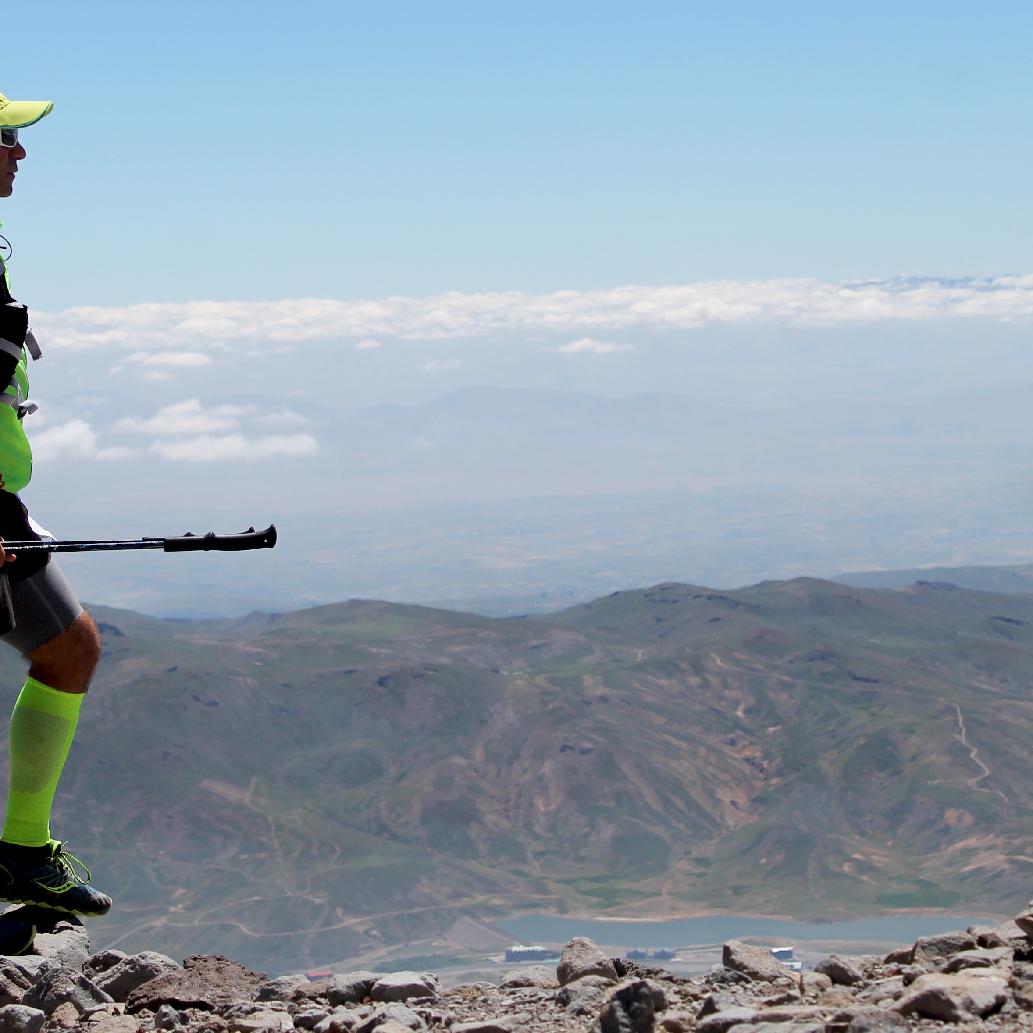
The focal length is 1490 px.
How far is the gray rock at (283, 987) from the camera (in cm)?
949.2
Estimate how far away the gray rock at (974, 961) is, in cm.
848.4
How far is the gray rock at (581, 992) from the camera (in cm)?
877.3
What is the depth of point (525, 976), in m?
10.18
